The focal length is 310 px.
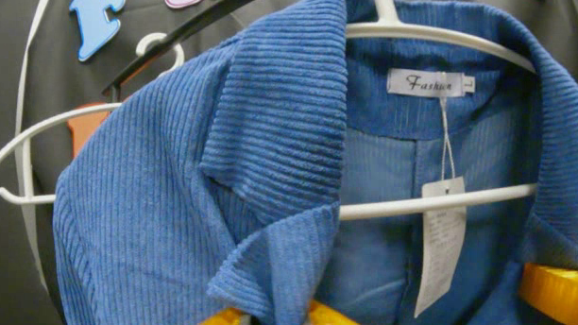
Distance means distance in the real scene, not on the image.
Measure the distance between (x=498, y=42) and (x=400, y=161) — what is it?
9.4cm

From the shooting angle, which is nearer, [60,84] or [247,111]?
[247,111]

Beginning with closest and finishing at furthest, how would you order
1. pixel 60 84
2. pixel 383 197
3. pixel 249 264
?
pixel 249 264
pixel 383 197
pixel 60 84

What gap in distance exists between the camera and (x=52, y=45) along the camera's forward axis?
586 millimetres

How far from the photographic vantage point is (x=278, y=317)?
4.01 inches

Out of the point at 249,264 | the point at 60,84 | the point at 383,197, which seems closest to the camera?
the point at 249,264

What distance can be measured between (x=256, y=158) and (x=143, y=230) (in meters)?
0.061

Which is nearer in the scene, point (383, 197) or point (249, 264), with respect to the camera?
point (249, 264)

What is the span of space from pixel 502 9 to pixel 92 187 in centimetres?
79.7

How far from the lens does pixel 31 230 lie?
0.543m

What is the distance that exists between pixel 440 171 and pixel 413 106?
0.040 meters

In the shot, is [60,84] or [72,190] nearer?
[72,190]

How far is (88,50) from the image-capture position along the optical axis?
0.587m

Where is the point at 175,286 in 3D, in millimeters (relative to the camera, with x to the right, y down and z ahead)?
(-48, 59, 111)

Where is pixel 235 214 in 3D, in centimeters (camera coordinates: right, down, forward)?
(-2.1, 2.3, 11.4)

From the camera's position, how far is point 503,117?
12.7cm

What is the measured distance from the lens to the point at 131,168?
0.117m

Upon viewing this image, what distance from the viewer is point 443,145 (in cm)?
13.7

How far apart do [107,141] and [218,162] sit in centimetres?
5.7

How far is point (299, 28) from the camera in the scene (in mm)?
106

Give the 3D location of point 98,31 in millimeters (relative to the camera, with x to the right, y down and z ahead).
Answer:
(-475, -381, 584)

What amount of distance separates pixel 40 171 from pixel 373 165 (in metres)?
0.803

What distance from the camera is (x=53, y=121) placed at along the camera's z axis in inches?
7.28
